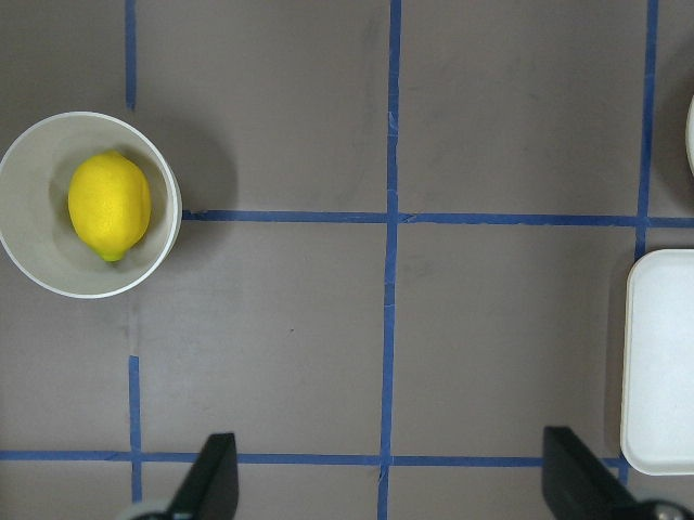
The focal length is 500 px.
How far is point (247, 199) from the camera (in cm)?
47.3
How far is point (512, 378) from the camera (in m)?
0.490
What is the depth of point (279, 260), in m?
0.478
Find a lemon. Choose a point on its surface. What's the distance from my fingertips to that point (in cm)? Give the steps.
Where the fingertips would meet: pixel (386, 442), depth ≈ 16.0 cm
Lemon: pixel (110, 203), depth ≈ 42.2 cm
Forward = object depth − fingertip depth = 42.2 − 16.0 = 26.2 cm
Right of the fingertips ≈ -21.2 cm
Down from the fingertips ≈ -10.7 cm
Distance = √(forward² + right² + down²) = √(26.2² + (-21.2)² + (-10.7)²) = 35.4 cm
